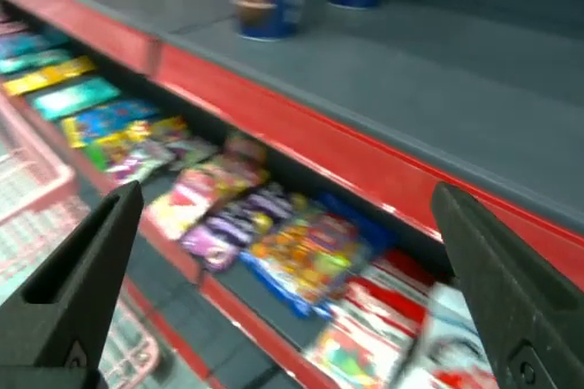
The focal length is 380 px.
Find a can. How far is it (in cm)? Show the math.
Position in the image: (268, 17)
Opposite edges: (237, 20), (300, 20)
Size in pixels = 300 - 237 = 63 px
True size ≈ 6.1 cm
Depth = focal length × true size / size in pixels = 380 × 6.1 / 63 = 36.8 cm
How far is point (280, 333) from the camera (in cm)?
59.3
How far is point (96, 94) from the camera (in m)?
1.10
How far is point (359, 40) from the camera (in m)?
0.38
